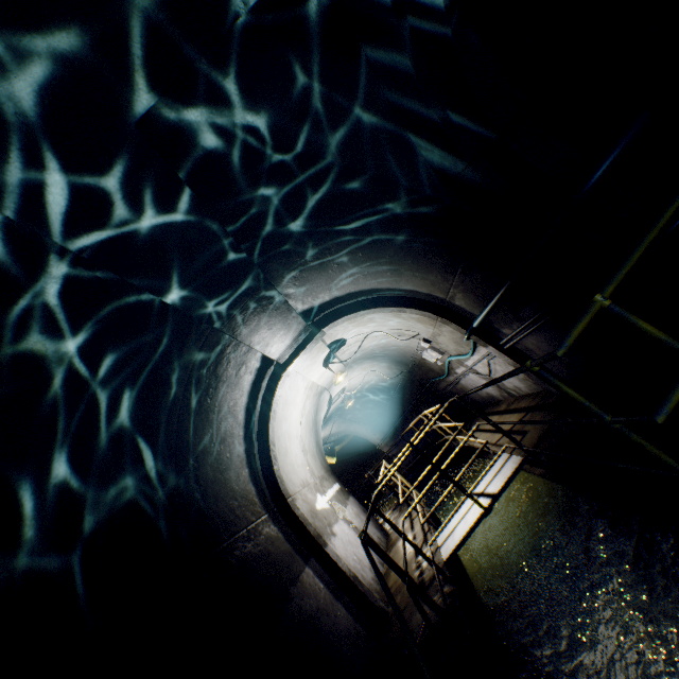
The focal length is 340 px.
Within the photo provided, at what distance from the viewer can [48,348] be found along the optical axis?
2266 mm

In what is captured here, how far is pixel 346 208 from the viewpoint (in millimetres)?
3545

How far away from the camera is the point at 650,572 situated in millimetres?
3162

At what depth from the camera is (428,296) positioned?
5719 millimetres

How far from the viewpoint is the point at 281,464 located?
661 centimetres

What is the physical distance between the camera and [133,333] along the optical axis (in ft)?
9.53

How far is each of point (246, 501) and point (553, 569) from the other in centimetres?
409

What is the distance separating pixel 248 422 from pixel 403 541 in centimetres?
287

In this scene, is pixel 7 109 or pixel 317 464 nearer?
pixel 7 109

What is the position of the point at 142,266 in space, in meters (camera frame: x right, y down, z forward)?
(-1.48, -0.55, 2.55)

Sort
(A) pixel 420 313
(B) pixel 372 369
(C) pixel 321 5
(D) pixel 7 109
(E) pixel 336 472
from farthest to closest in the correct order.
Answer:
(E) pixel 336 472, (B) pixel 372 369, (A) pixel 420 313, (C) pixel 321 5, (D) pixel 7 109

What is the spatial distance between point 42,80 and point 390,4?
7.04 ft

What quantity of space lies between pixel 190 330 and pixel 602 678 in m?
4.86

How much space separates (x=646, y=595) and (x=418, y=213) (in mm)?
4142

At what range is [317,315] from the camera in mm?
5996

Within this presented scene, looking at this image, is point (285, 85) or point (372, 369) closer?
point (285, 85)

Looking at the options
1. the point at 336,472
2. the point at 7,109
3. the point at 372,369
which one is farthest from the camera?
the point at 336,472

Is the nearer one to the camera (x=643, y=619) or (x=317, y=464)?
(x=643, y=619)

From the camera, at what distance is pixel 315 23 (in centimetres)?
241

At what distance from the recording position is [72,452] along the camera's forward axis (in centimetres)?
247

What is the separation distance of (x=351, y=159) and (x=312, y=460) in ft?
24.7

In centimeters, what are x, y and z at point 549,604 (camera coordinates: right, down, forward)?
(245, 309, 396)

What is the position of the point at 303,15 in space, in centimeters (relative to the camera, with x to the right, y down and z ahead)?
(-24, -223, 233)
